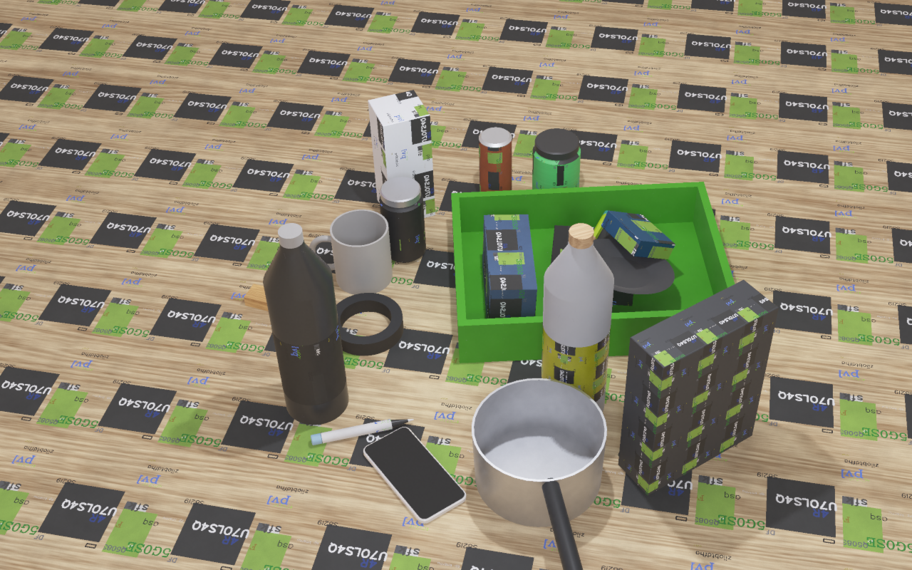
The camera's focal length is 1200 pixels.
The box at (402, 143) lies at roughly 1.86 meters from the camera.
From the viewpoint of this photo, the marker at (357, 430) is 1.63 meters away.
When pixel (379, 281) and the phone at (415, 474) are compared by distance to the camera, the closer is the phone at (415, 474).
